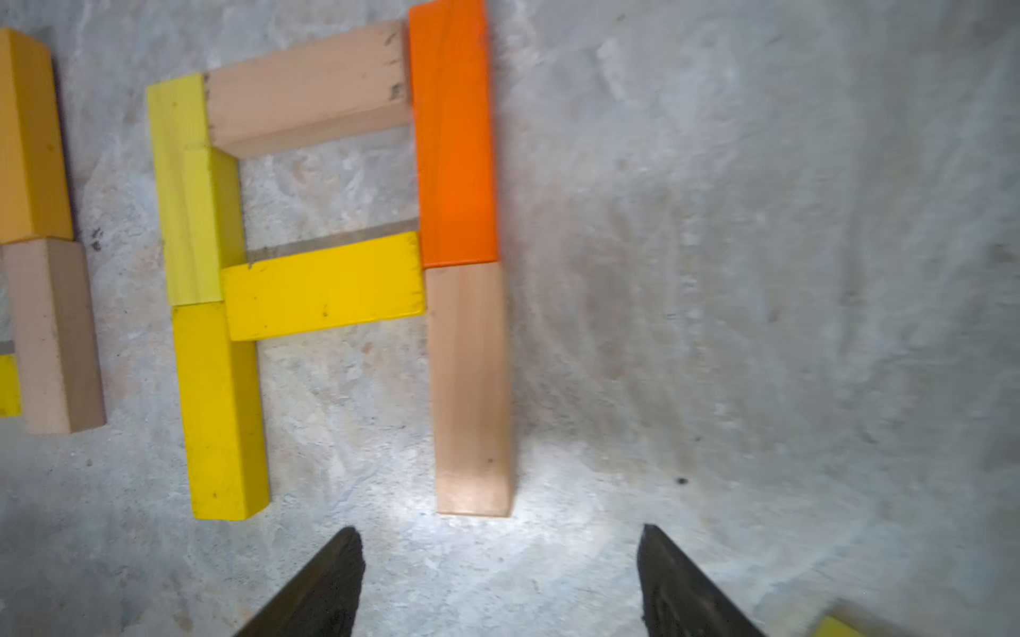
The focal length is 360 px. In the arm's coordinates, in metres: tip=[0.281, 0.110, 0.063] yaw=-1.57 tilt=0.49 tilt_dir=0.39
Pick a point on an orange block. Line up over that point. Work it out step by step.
Orange block: pixel (448, 29)
Going straight down, the gripper lands at: (523, 466)
Gap right in the image: about -0.026 m
Gap up in the image: about 0.156 m
Image right, in the arm's axes = (cos(yaw), sin(yaw)) = (cos(-1.57), sin(-1.57)) = (0.001, -1.000)
Image up, in the arm's axes = (-sin(yaw), cos(yaw)) = (1.000, 0.001)
Move = gap right * image right + gap up * image up = -0.026 * (0.001, -1.000) + 0.156 * (1.000, 0.001) = (0.156, 0.026) m
New position = tip + move = (0.281, 0.110) + (0.156, 0.026) = (0.437, 0.136) m
Length of the move = sqrt(0.156^2 + 0.026^2) = 0.158 m
Lined up to begin with (within 0.02 m)? 0.158 >= 0.02, so no
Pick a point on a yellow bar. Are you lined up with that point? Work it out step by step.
Yellow bar: pixel (352, 284)
Going straight down, the gripper lands at: (523, 466)
Gap right in the image: about -0.068 m
Gap up in the image: about 0.070 m
Image right, in the arm's axes = (cos(yaw), sin(yaw)) = (cos(-1.57), sin(-1.57)) = (0.001, -1.000)
Image up, in the arm's axes = (-sin(yaw), cos(yaw)) = (1.000, 0.001)
Move = gap right * image right + gap up * image up = -0.068 * (0.001, -1.000) + 0.070 * (1.000, 0.001) = (0.070, 0.068) m
New position = tip + move = (0.281, 0.110) + (0.070, 0.068) = (0.351, 0.178) m
Length of the move = sqrt(0.070^2 + 0.068^2) = 0.098 m
Lined up (within 0.02 m)? 0.098 >= 0.02, so no
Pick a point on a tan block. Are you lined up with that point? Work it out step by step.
Tan block: pixel (327, 89)
Going straight down, the gripper lands at: (523, 466)
Gap right in the image: about -0.077 m
Gap up in the image: about 0.142 m
Image right, in the arm's axes = (cos(yaw), sin(yaw)) = (cos(-1.57), sin(-1.57)) = (0.001, -1.000)
Image up, in the arm's axes = (-sin(yaw), cos(yaw)) = (1.000, 0.001)
Move = gap right * image right + gap up * image up = -0.077 * (0.001, -1.000) + 0.142 * (1.000, 0.001) = (0.142, 0.077) m
New position = tip + move = (0.281, 0.110) + (0.142, 0.077) = (0.423, 0.187) m
Length of the move = sqrt(0.142^2 + 0.077^2) = 0.162 m
Lined up (within 0.02 m)? 0.162 >= 0.02, so no
